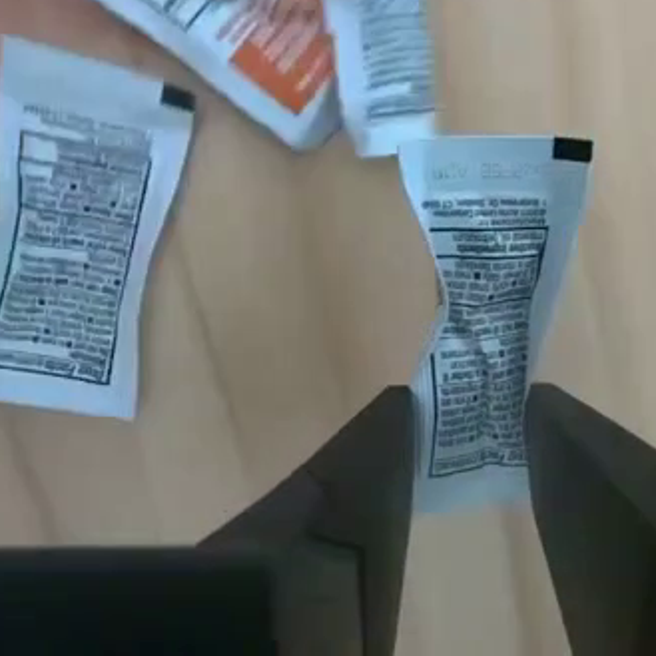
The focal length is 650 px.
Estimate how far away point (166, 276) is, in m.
0.119
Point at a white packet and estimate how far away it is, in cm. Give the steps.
Location: (92, 124)
Edges: (48, 408), (100, 63)
Size in pixels = sqrt((100 - 48)^2 + (408 - 63)^2) = 349 px
Actual size ≈ 6.2 cm
Distance from the camera = focal length * actual size / size in pixels = 650 * 6.2 / 349 = 11.5 cm
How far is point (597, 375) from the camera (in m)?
0.140
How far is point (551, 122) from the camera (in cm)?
13.1
